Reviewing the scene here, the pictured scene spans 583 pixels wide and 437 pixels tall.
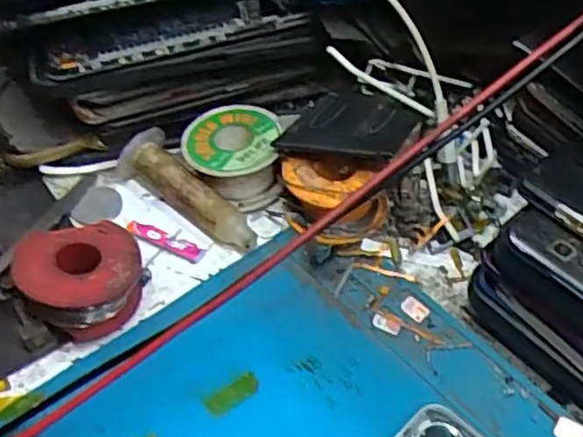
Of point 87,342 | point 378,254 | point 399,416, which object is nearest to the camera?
point 399,416

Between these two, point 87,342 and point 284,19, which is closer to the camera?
point 87,342

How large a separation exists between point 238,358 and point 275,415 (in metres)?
0.032

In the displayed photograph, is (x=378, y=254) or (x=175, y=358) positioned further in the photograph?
(x=378, y=254)

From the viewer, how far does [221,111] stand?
37.3cm

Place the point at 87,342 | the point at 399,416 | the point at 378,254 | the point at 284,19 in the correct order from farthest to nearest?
the point at 284,19 → the point at 378,254 → the point at 87,342 → the point at 399,416

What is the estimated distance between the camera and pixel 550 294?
254mm

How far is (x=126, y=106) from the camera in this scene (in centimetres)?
36.8

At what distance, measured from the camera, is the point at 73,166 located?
0.381 meters

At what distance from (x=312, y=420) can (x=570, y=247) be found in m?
0.125

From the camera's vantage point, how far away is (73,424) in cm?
27.9

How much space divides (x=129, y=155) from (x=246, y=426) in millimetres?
167

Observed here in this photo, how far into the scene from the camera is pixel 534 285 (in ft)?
0.850

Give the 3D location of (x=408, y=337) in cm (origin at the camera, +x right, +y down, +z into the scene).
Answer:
(5.4, 5.5, 30.7)

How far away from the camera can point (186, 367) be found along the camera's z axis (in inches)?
11.65

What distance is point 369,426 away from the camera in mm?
273

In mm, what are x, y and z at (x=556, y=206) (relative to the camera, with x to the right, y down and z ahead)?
(103, -5, 257)

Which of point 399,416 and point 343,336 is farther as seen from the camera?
point 343,336

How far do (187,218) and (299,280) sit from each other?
7.2 centimetres

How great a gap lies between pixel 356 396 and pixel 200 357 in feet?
0.234

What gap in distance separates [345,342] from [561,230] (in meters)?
0.107

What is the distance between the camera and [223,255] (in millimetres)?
342

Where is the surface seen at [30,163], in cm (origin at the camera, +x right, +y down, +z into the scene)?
(-14.1, -3.0, 36.8)
